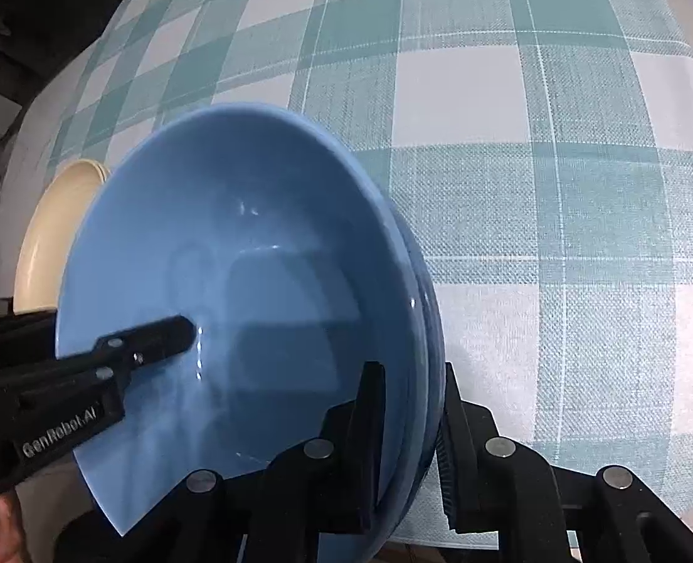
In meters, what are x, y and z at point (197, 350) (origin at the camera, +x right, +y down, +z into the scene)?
(-0.078, 0.035, 0.188)

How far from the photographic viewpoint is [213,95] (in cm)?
27.3

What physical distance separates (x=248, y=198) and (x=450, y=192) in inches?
3.95

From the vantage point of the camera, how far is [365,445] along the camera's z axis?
78mm

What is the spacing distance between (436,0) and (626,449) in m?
0.300

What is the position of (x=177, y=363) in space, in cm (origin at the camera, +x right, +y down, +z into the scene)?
(-8.8, 4.1, 18.2)

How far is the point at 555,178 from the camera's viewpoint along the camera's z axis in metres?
0.168

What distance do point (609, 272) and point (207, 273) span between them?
19.8cm

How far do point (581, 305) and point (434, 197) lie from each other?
0.092 m

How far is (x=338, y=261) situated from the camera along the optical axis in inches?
6.36

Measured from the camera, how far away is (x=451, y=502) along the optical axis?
0.223ft

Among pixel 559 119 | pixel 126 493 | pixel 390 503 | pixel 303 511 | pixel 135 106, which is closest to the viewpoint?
pixel 303 511

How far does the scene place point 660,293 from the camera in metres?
0.139

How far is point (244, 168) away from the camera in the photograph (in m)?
0.152

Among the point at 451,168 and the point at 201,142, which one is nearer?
the point at 201,142

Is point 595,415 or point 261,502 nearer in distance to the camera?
point 261,502

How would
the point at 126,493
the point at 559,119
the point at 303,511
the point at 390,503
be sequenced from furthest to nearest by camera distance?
the point at 559,119 → the point at 126,493 → the point at 390,503 → the point at 303,511

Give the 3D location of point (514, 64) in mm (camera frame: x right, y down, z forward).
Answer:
(95, -130, 185)

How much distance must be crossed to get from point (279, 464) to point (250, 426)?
112 millimetres

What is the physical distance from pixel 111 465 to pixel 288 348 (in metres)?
0.108

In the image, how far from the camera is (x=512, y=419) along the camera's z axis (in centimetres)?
16.0

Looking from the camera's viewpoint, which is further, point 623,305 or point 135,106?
point 135,106

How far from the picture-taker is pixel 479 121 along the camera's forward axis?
188 millimetres
